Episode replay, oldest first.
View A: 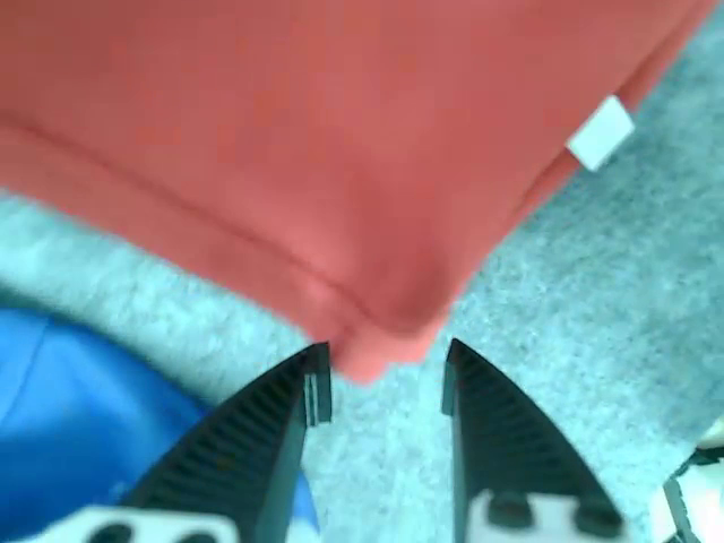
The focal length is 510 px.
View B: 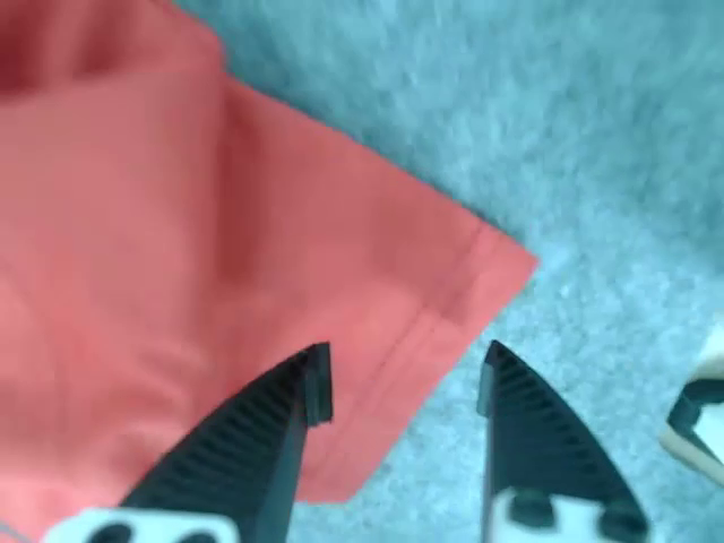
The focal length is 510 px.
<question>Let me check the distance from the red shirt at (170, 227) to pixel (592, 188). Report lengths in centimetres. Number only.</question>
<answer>10.1</answer>
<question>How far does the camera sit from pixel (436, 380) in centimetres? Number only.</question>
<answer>15.1</answer>
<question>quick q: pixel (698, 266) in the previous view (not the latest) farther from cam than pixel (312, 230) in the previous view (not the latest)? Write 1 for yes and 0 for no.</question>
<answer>1</answer>
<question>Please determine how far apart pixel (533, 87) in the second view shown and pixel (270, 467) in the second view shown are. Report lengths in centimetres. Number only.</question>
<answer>9.8</answer>
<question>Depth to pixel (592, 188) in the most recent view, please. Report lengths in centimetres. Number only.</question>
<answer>12.7</answer>
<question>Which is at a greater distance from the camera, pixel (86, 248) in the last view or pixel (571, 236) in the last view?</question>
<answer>pixel (571, 236) in the last view</answer>
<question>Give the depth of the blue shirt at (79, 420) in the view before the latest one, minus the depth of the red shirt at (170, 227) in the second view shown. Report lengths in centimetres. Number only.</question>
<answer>3.0</answer>
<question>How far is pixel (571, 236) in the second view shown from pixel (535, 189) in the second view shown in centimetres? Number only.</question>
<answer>1.7</answer>
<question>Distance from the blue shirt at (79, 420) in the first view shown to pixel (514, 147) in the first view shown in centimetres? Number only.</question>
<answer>13.8</answer>
